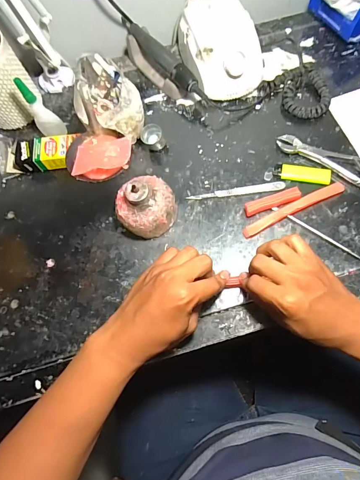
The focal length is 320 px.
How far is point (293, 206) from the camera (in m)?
0.44
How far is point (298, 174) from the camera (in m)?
0.45
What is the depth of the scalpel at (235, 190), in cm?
45.9
